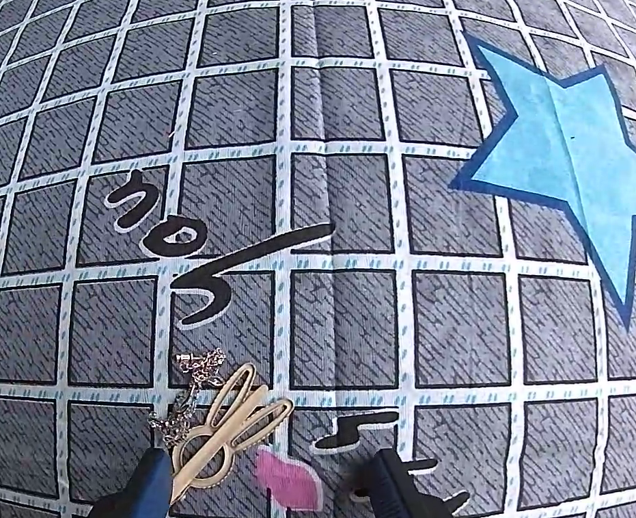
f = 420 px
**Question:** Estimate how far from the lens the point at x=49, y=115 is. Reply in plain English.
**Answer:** Estimated at 149 mm.

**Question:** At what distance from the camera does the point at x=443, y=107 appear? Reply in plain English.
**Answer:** Its depth is about 147 mm.

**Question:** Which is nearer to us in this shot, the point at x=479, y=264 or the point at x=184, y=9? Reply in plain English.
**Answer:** The point at x=479, y=264 is in front.

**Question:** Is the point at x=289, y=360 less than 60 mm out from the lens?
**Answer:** no

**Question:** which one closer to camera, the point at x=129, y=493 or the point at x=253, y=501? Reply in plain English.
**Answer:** The point at x=129, y=493 sits closer.

